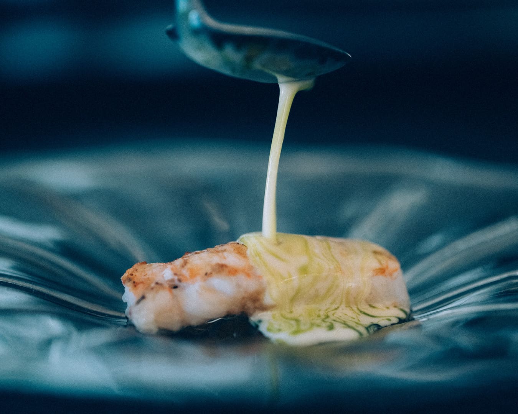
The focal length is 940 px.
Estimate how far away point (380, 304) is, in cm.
27.4
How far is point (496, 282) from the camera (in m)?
0.29
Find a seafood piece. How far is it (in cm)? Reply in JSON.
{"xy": [273, 288], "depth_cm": 26.3}
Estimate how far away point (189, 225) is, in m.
0.33
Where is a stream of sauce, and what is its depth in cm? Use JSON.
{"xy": [276, 152], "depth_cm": 27.2}
